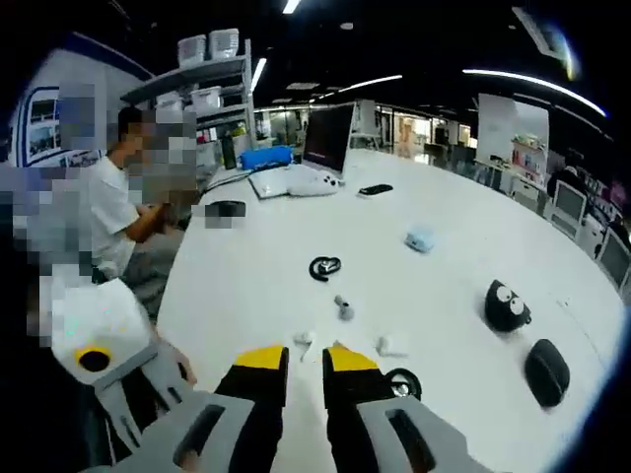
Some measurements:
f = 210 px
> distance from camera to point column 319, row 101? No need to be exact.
It's about 496 centimetres away.
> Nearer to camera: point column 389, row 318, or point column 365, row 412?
Point column 365, row 412 is closer to the camera.
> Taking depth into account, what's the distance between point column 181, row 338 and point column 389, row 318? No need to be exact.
My estimate is 23 centimetres.
